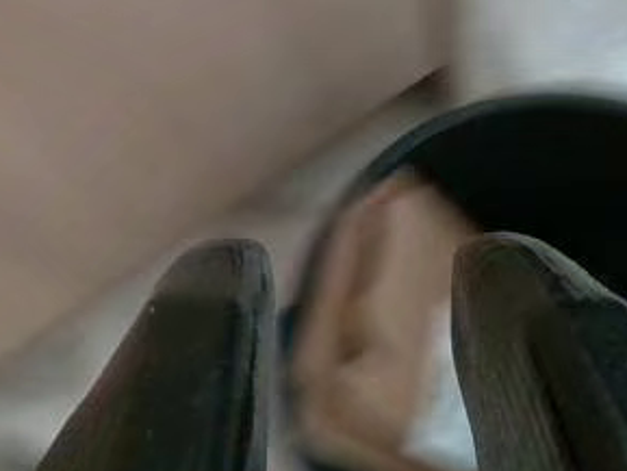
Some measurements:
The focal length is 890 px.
### Say the depth of the spot at pixel (580,433).
2.5 inches

### Depth difference? the spot at pixel (513,29) vs. the spot at pixel (619,376).
29.8 inches

### Who's farther from the camera here, the spot at pixel (259,337) or the spot at pixel (50,363)?
the spot at pixel (50,363)

### Say the depth of the spot at pixel (513,51).
32.2 inches

### From this vantage point, how far off is the spot at pixel (567,31)?
32.0 inches

